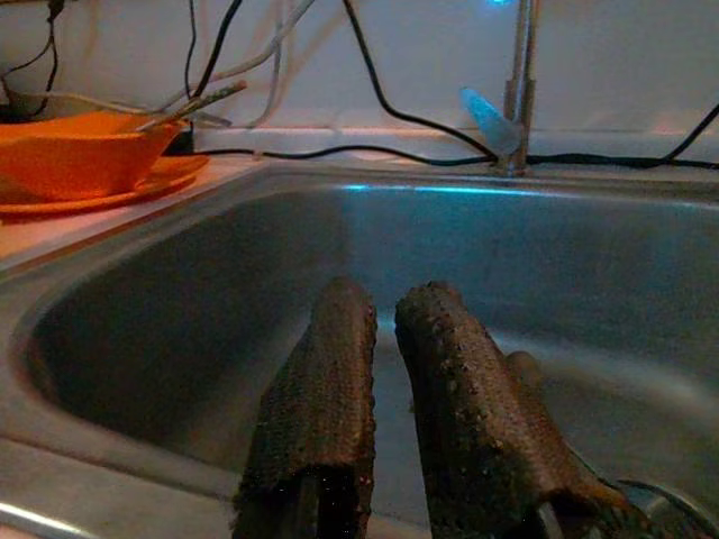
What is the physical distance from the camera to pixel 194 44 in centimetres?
50.4

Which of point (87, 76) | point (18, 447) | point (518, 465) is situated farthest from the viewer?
point (87, 76)

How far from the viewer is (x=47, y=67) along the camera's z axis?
0.58 meters

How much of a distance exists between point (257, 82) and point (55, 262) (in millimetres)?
325

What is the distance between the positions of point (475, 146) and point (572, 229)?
0.13m

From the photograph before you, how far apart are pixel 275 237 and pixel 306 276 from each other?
0.05 meters

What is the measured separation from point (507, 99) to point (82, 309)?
369 millimetres

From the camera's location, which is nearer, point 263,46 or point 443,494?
point 443,494

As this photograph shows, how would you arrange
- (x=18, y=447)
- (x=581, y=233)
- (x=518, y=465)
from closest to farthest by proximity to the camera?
(x=518, y=465) → (x=18, y=447) → (x=581, y=233)

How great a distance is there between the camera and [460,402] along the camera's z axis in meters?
0.07

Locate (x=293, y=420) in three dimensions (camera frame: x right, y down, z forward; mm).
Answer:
(-9, 22, 62)

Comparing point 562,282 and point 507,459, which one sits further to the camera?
point 562,282

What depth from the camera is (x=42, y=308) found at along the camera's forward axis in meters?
0.21

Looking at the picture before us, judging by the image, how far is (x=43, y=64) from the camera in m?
0.58

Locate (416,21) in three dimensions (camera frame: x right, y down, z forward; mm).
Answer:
(56, -230, 429)

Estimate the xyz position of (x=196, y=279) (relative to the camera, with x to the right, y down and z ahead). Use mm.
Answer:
(-119, 13, 329)

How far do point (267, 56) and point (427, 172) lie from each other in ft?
0.72

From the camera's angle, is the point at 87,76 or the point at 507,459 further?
the point at 87,76

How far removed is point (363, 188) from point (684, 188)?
263mm

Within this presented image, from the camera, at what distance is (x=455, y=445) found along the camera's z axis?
0.206ft

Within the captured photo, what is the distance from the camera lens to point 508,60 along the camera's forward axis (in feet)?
1.37

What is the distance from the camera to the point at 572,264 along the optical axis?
381 millimetres

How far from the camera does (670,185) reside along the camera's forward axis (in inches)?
14.07
